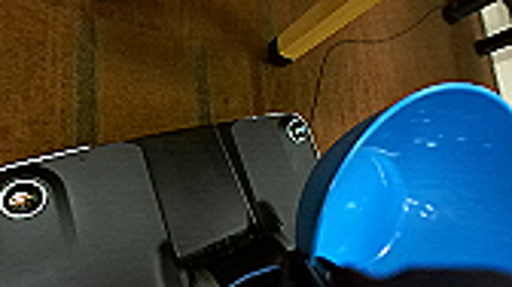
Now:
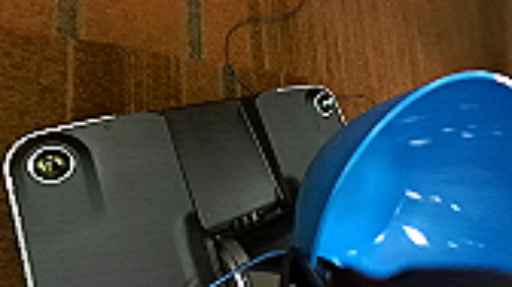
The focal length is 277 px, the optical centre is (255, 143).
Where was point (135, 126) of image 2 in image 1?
[111, 157]
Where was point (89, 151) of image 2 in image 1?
[63, 183]
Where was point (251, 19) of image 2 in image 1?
[229, 45]
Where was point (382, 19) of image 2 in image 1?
[354, 45]
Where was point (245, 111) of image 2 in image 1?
[220, 137]
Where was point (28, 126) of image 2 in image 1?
out of view
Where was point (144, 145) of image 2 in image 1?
[120, 175]
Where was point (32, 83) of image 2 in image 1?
[4, 108]
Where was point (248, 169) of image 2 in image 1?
[223, 195]
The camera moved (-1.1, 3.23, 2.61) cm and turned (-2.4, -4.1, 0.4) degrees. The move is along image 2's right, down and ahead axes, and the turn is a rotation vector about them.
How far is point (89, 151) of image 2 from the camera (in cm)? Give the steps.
In image 1: (63, 183)
Lens distortion: small
With the camera's turn undone = (63, 183) rotated by (2.4, 4.1, -0.4) degrees = (92, 171)
Disparity in y = 171 − 151 = 20 px
Pixels from centre = 171 − 143 = 28 px
Depth = (focal length × move down − pixels from centre × move ahead) ÷ disparity = (277 × 3.23 − 28 × 2.61) ÷ 20 = (894.71 − 73.08) ÷ 20 = 821.63 ÷ 20 = 41.1 cm
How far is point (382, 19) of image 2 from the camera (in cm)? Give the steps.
In image 1: (354, 45)
Lens distortion: small
With the camera's turn undone = (354, 45) rotated by (2.4, 4.1, -0.4) degrees = (378, 28)
Disparity in y = 28 − 19 = 9 px, too small to triangulate
Estimated depth ≈ 136.7 cm
